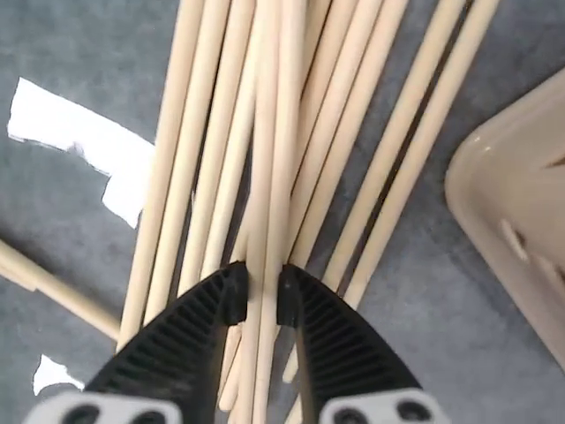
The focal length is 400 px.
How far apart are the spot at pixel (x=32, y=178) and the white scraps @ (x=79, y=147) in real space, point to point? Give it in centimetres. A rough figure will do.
2
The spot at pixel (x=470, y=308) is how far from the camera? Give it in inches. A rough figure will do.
5
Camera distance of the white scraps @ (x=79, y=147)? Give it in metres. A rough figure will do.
0.12
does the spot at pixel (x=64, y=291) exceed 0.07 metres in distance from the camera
Yep
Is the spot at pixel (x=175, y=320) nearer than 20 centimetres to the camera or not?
Yep
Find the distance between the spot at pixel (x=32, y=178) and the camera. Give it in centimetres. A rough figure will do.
12
